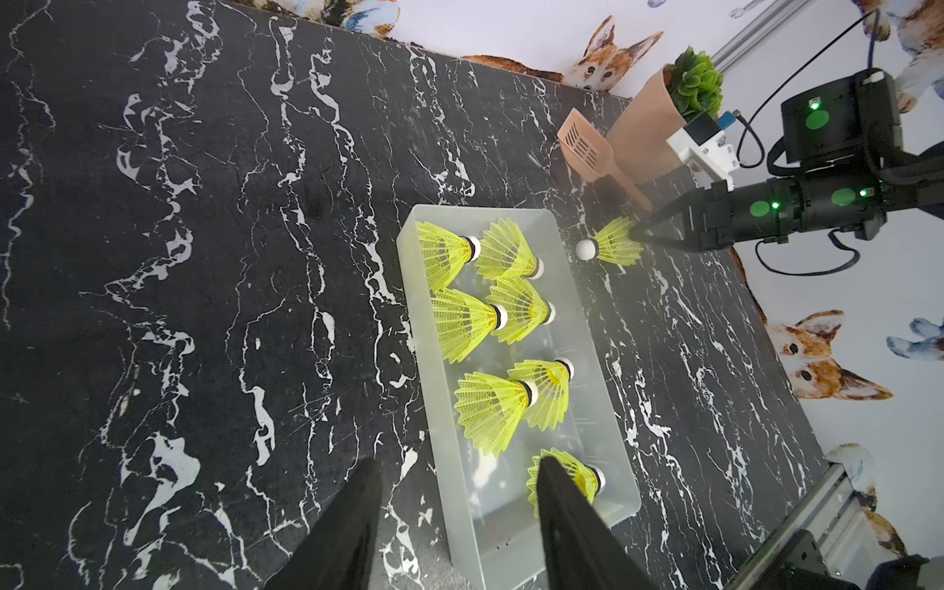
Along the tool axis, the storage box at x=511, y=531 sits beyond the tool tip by 10.9 cm.
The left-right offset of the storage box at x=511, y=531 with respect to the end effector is 4.5 cm to the right.
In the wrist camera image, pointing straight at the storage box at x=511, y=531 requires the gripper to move down.
